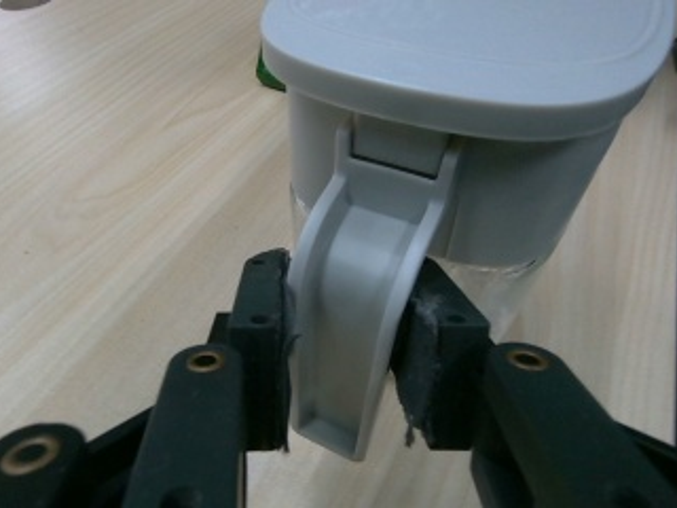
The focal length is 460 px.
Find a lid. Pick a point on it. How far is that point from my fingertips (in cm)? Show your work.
Where the fingertips would meet: pixel (339, 284), depth ~ 11.4 cm
Lid: pixel (519, 75), depth ~ 6.1 cm
Ahead = object depth - fingertip depth = 6.1 - 11.4 = -5.3 cm
Right of the fingertips ~ 2.0 cm
Down from the fingertips ~ -3.2 cm
Straight-line distance = sqrt(ahead**2 + right**2 + down**2) = sqrt((-5.3)**2 + 2.0**2 + (-3.2)**2) = 6.5 cm
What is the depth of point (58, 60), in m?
0.322
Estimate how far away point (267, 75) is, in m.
0.291
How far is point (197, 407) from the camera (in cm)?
6.1
